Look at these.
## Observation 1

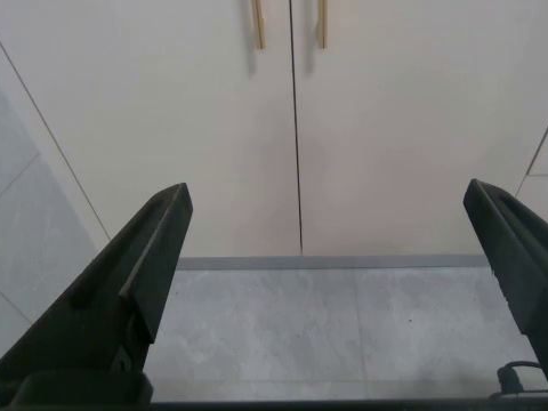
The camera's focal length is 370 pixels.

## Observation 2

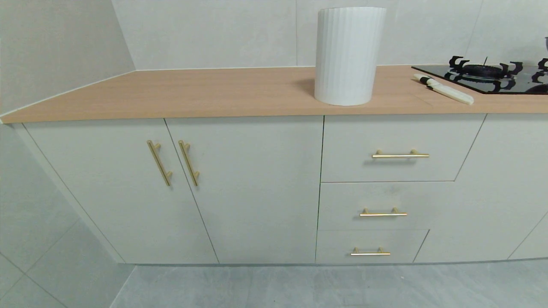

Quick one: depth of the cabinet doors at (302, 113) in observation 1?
55 centimeters
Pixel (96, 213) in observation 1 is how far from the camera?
73 centimeters
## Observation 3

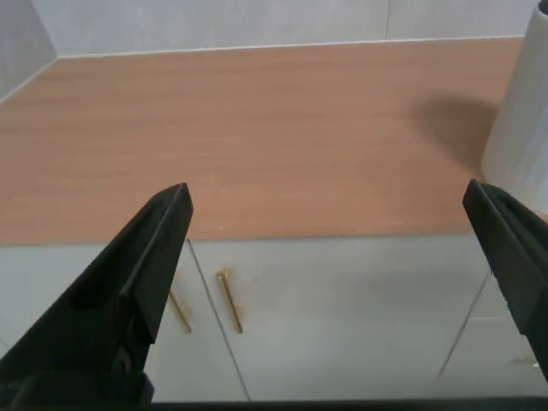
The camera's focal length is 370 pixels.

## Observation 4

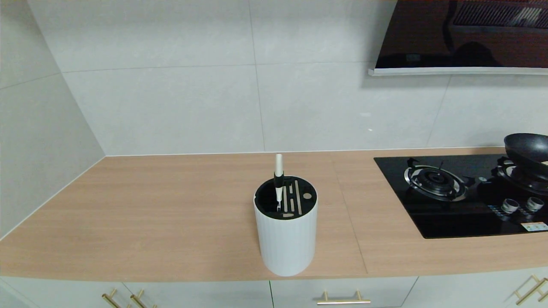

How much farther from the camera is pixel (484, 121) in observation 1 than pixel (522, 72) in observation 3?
20 centimeters
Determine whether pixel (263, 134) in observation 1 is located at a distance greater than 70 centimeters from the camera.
nope
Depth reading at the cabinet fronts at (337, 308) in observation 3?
53 centimeters
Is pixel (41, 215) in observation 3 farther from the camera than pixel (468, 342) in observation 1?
nope
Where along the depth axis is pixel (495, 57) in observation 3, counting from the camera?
69 centimeters
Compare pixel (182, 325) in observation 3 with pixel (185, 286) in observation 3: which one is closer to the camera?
pixel (185, 286) in observation 3
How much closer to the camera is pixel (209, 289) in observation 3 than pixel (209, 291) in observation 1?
39 centimeters
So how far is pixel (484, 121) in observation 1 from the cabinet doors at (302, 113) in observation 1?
27 centimeters
